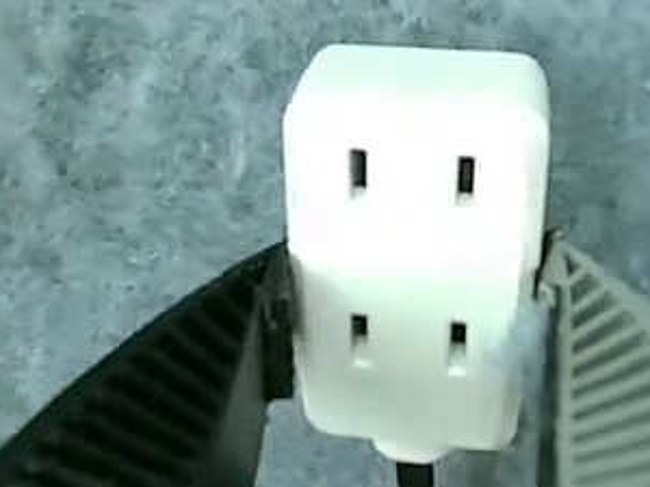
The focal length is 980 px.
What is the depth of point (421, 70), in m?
0.116
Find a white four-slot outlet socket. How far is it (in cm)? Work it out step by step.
Pixel: (417, 206)
Edge pixels: (289, 249), (538, 262)
Apparent size = √((538 - 289)² + (262 - 249)²) = 249 px
Real size ≈ 3.0 cm
Depth = focal length · real size / apparent size = 980 · 3.0 / 249 = 11.8 cm
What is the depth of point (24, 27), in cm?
13.0
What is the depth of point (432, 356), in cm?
12.3
